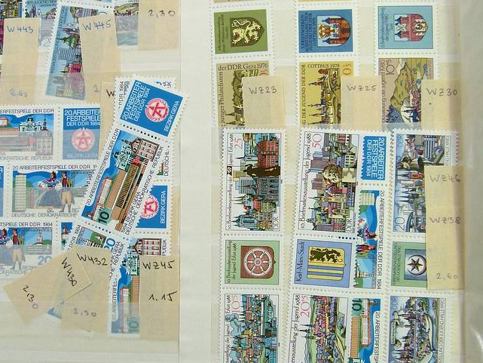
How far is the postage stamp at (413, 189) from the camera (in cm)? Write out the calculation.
Endpoints: (424, 134), (420, 233)
Actual size ≈ 4.0 cm
Size in pixels = sqrt((424 - 420)^2 + (233 - 134)^2) = 99 px
Focal length ≈ 730 px
Depth = focal length * actual size / size in pixels = 730 * 4.0 / 99 = 29.5 cm
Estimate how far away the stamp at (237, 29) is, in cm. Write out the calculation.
Endpoints: (213, 32), (267, 32)
Actual size ≈ 2.2 cm
Size in pixels = 267 - 213 = 54 px
Depth = focal length * actual size / size in pixels = 730 * 2.2 / 54 = 29.7 cm
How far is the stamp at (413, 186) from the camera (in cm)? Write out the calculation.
Endpoints: (424, 134), (420, 233)
Actual size ≈ 4.0 cm
Size in pixels = sqrt((424 - 420)^2 + (233 - 134)^2) = 99 px
Depth = focal length * actual size / size in pixels = 730 * 4.0 / 99 = 29.5 cm
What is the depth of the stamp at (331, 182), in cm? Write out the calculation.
Endpoints: (331, 132), (326, 232)
Actual size ≈ 4.1 cm
Size in pixels = sqrt((331 - 326)^2 + (232 - 132)^2) = 100 px
Depth = focal length * actual size / size in pixels = 730 * 4.1 / 100 = 29.9 cm
